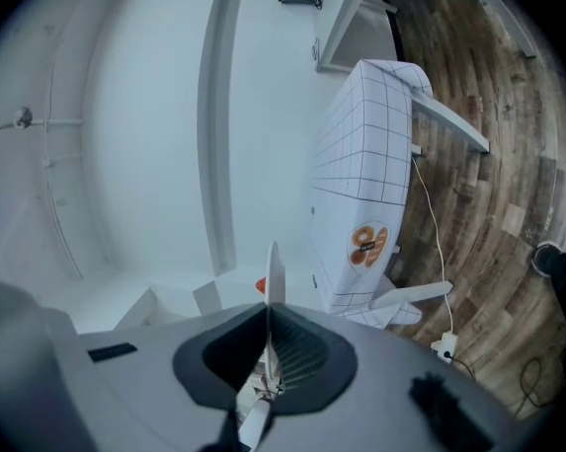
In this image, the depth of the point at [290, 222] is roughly 108.0 centimeters.
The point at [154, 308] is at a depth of 109.8 centimeters.
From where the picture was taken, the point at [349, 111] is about 38.2 centimeters away.
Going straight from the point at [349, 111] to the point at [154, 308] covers 206.6 centimeters.
